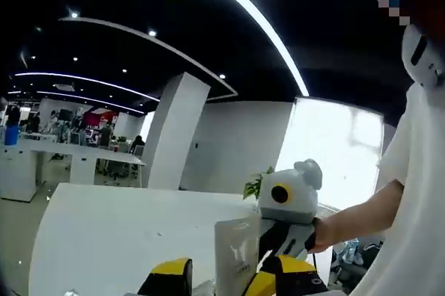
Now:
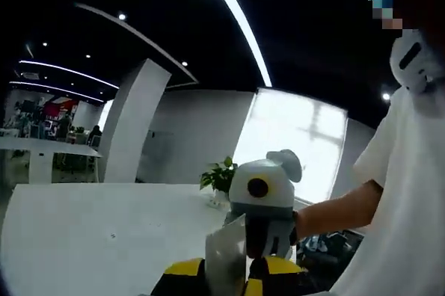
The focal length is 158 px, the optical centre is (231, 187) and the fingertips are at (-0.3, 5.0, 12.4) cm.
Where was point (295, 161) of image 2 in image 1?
[316, 169]
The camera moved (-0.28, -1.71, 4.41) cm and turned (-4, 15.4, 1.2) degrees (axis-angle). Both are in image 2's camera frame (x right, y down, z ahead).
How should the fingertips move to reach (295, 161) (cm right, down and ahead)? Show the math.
Match in image 1: (316, 169)
Lens distortion: too large to triangulate
Estimated depth ~ 18.0 cm
Right of the camera ~ 7.7 cm
Down from the camera ~ -3.2 cm
From the fingertips = (right, down, depth) - fingertips = (7.7, -3.2, 18.0) - (-0.3, 5.0, 12.4) = (8.0, -8.2, 5.6) cm
Would the fingertips close on that exact spot? no
